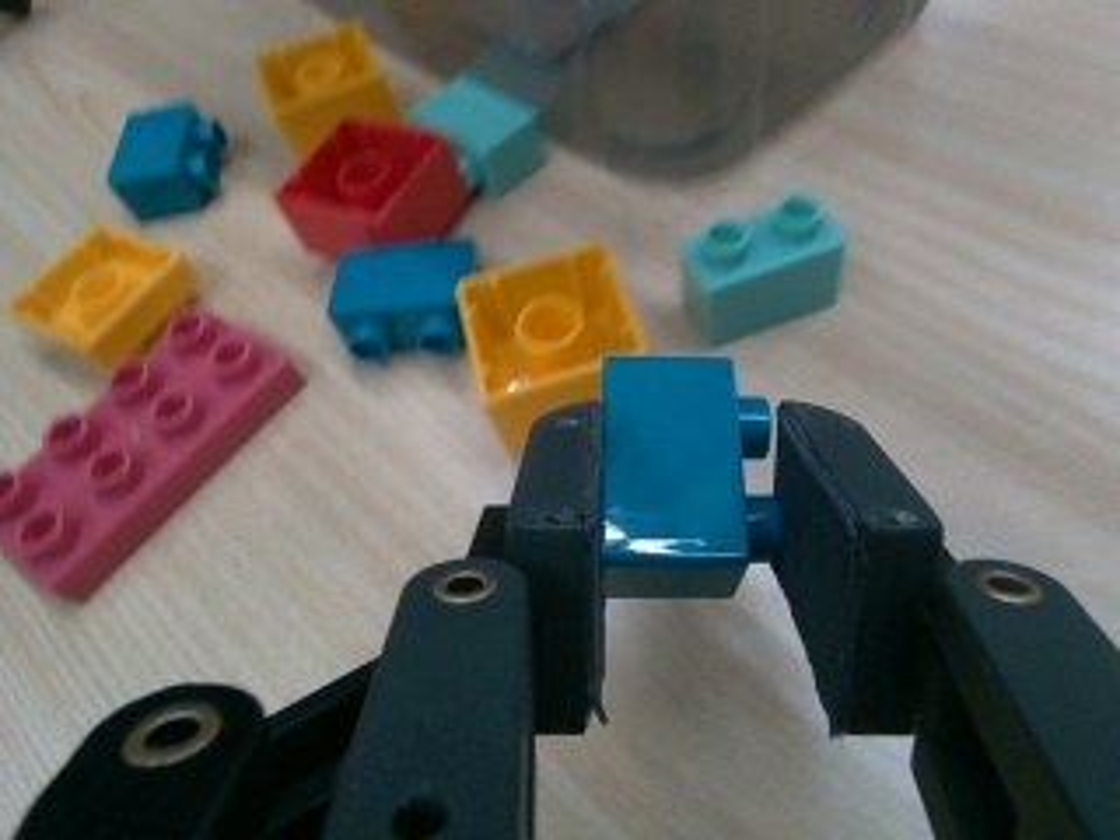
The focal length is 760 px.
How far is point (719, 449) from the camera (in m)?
0.093
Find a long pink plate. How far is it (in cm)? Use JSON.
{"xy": [134, 446], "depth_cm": 15.8}
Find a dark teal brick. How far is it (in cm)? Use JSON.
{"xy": [670, 474], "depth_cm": 9.2}
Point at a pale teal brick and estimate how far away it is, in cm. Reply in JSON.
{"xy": [764, 264], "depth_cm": 15.2}
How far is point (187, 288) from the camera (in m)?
0.188
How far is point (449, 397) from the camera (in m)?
0.167
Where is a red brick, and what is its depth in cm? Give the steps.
Location: (369, 183)
Edges: (277, 201), (455, 164)
Apparent span = √((455 − 277)² + (201 − 164)²) = 182 px
True span ≈ 4.2 cm
Depth = focal length × true span ÷ apparent span = 760 × 4.2 ÷ 182 = 17.5 cm
